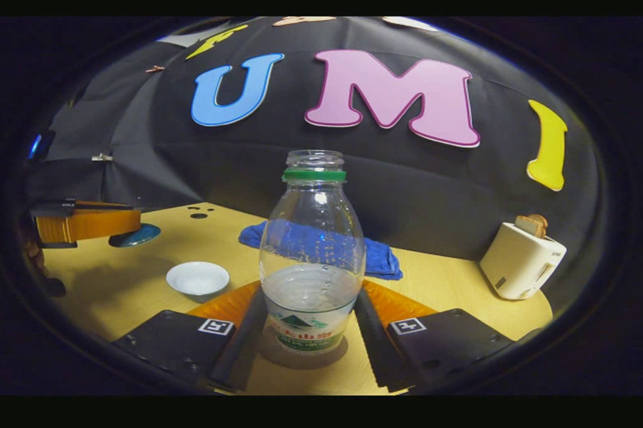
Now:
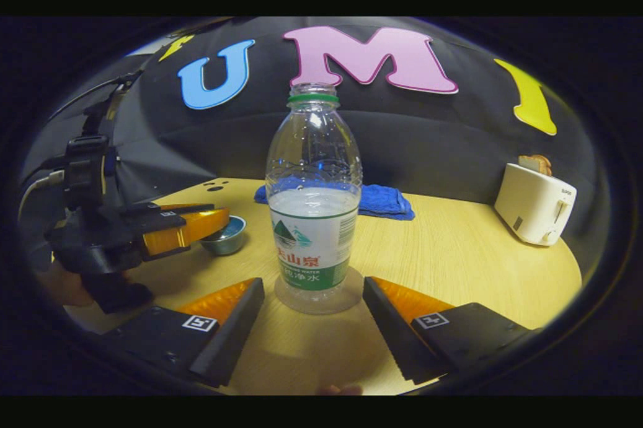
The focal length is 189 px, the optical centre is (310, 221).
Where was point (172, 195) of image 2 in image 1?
[154, 213]
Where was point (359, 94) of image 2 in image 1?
[375, 138]
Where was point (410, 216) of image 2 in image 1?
[398, 276]
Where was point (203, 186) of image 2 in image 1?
[187, 209]
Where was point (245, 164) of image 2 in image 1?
[236, 194]
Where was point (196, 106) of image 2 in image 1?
[201, 121]
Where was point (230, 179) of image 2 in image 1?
[216, 206]
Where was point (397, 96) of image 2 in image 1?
[414, 146]
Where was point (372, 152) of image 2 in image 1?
[369, 202]
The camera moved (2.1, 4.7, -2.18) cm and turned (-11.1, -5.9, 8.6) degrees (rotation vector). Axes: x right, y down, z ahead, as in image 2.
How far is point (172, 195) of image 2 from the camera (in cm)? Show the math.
In image 1: (154, 213)
Lens distortion: too large to triangulate
Depth by eye ~ 55.9 cm
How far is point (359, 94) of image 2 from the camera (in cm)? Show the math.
In image 1: (375, 138)
Lens distortion: too large to triangulate
Depth by eye ~ 33.2 cm
